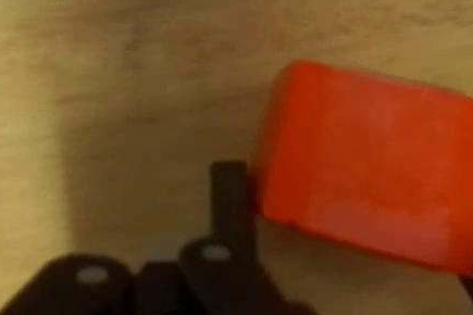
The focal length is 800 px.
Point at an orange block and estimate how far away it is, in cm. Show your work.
Position in the image: (381, 168)
Endpoints: (361, 247), (401, 79)
Size in the image = √((401 − 361)² + (247 − 79)²) = 173 px
Actual size ≈ 3.1 cm
Depth = focal length × actual size / size in the image = 800 × 3.1 / 173 = 14.3 cm
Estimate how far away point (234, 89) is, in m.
0.174
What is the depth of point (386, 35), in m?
0.171
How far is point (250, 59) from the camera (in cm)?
17.2
